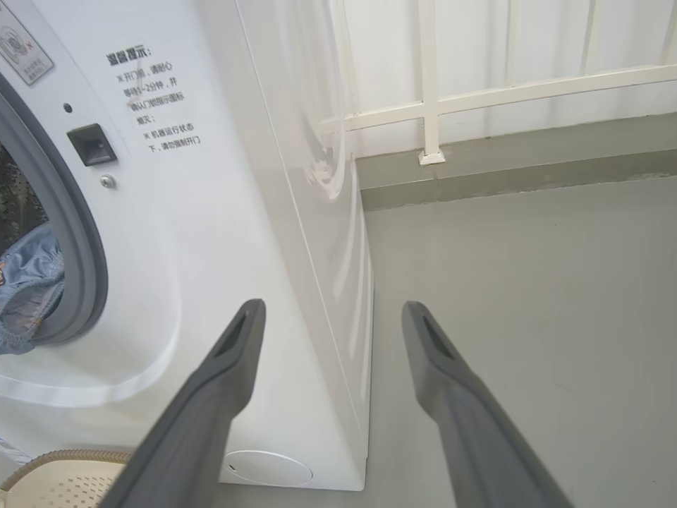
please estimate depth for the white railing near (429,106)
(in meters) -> 0.845 meters
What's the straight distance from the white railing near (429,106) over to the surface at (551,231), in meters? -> 0.400 meters
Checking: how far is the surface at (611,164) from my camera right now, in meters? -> 0.821 meters
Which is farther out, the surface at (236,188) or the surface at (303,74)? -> The surface at (303,74)
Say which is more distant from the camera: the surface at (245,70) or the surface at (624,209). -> The surface at (624,209)
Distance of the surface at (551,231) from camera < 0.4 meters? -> No
